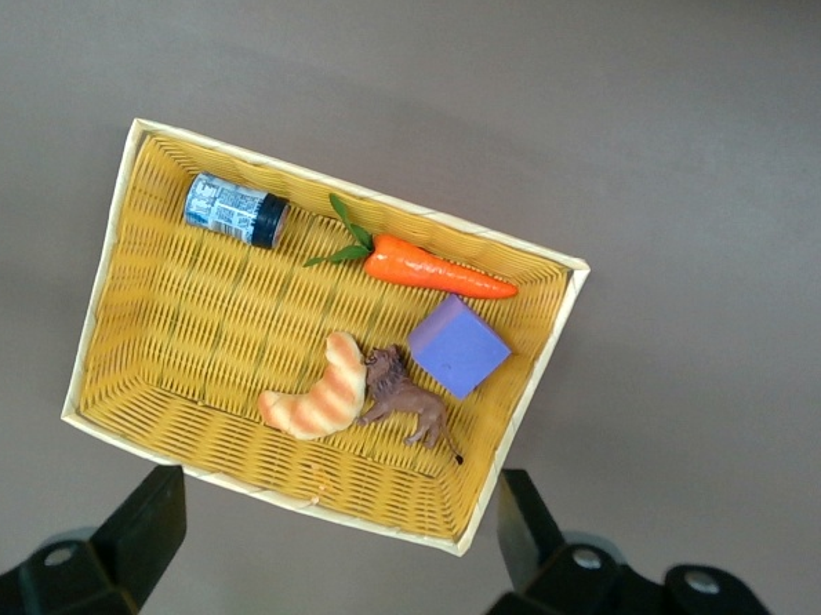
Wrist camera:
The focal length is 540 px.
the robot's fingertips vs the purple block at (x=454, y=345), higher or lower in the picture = lower
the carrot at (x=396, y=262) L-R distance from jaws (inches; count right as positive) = 1.0
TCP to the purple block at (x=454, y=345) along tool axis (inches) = 11.2
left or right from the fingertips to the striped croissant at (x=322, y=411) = left
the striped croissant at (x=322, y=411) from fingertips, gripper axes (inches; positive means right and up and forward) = (-1.7, -3.7, 12.6)
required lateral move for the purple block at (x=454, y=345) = right
